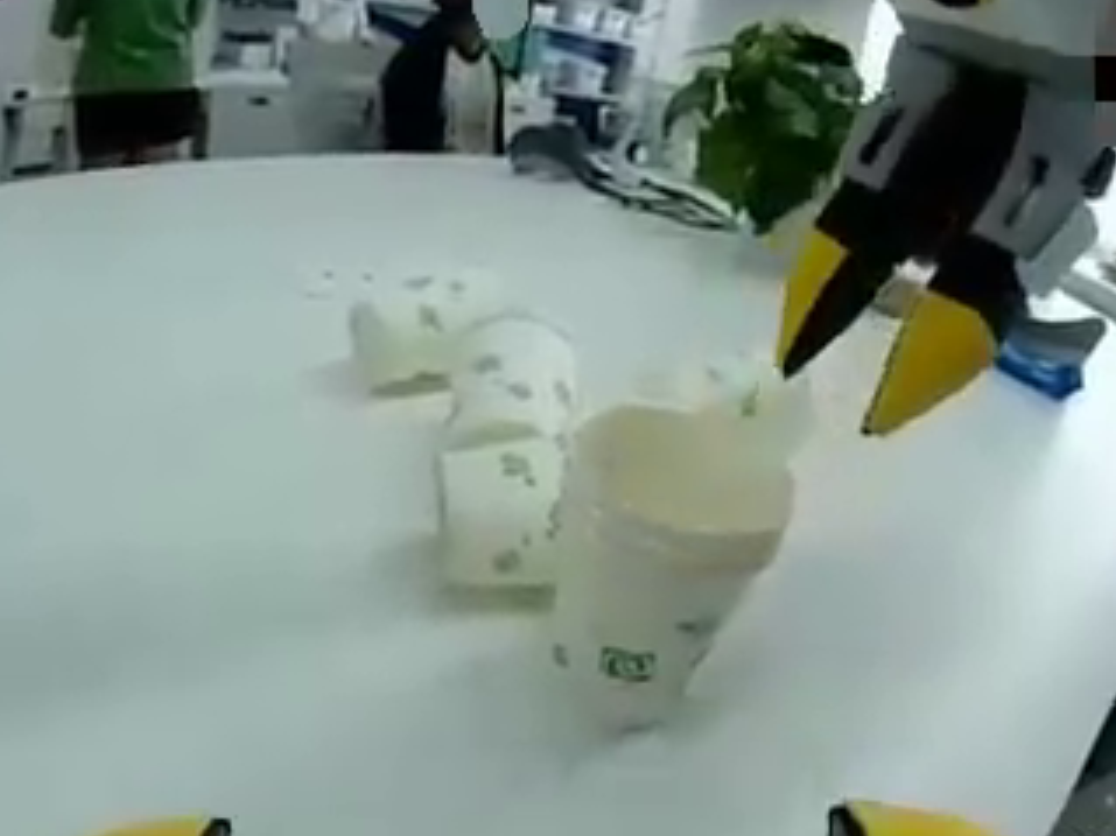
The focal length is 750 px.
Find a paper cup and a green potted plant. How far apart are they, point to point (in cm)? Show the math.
Paper cup: pixel (638, 522), depth ≈ 20.7 cm
Green potted plant: pixel (771, 110), depth ≈ 75.2 cm
Offset in the image plane ≈ 51.4 cm
Depth offset = 75.2 - 20.7 = 54.5 cm
Straight-line distance = sqrt(offset in the image plane^2 + depth offset^2) = sqrt(51.4^2 + 54.5^2) = 74.9 cm
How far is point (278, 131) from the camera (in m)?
2.490
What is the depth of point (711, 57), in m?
0.832
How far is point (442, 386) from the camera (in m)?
0.454
